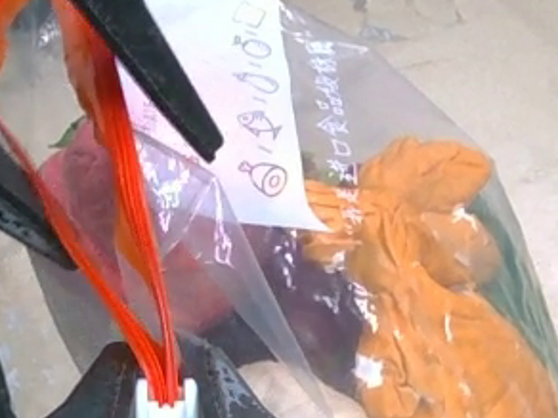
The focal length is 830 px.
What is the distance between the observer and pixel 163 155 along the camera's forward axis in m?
0.20

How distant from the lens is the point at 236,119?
0.22 meters

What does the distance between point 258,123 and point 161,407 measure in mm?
120

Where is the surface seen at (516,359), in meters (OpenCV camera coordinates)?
(0.063, 0.040, 0.233)

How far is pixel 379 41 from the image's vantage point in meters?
0.46

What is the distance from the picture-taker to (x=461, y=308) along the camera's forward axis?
23.2 centimetres

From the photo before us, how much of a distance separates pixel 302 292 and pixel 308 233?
16 mm

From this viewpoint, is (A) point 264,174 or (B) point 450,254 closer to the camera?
(A) point 264,174

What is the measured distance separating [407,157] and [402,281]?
0.04 metres

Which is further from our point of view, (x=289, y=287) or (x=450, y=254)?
(x=450, y=254)

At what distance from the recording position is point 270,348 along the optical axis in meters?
0.20

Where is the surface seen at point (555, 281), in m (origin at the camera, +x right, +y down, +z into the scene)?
(0.116, 0.030, 0.371)

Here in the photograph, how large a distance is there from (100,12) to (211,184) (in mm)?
75

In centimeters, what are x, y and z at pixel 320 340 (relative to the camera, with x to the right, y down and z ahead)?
(0.9, 3.2, 20.5)

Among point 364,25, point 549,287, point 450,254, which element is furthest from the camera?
point 364,25

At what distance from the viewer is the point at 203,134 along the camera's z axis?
15.9cm

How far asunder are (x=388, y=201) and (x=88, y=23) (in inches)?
4.91

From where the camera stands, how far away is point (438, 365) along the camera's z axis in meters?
0.22

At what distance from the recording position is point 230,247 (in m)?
0.20

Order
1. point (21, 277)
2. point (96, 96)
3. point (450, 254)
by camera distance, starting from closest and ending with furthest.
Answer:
point (96, 96) → point (450, 254) → point (21, 277)

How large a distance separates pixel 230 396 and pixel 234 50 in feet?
0.46

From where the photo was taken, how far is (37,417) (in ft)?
1.17
